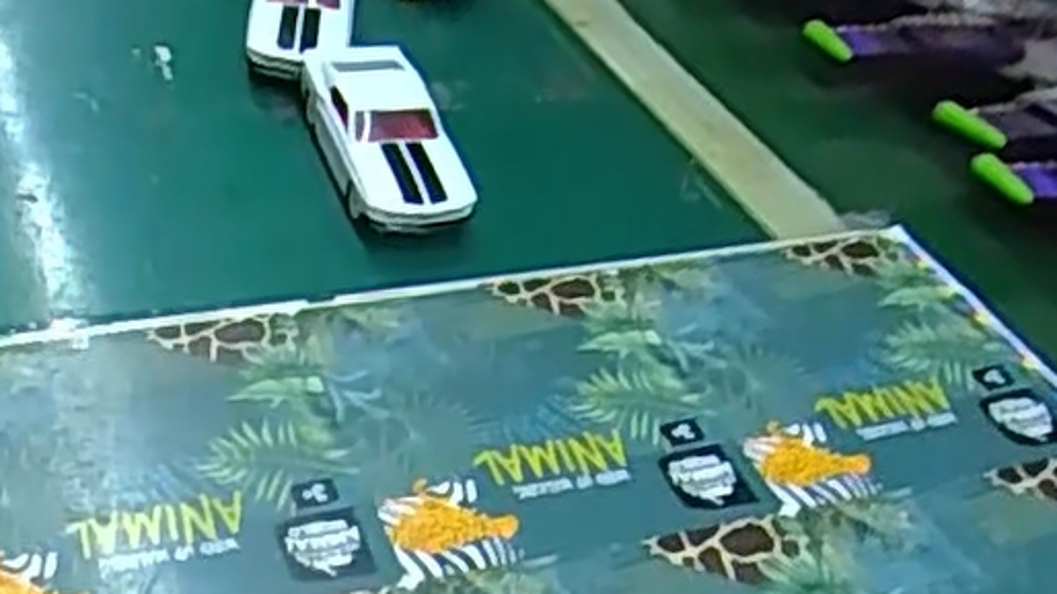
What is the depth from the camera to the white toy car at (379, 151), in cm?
60.1
